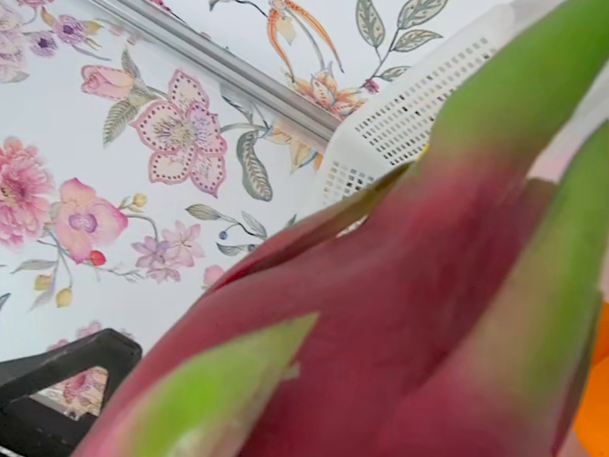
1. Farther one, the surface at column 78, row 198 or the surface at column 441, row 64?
the surface at column 78, row 198
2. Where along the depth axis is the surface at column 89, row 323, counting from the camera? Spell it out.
sixty-seven centimetres
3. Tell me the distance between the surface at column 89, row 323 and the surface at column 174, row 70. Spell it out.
thirty-seven centimetres
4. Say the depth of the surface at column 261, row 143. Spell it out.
eighty-three centimetres
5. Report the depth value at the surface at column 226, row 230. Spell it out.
seventy-eight centimetres
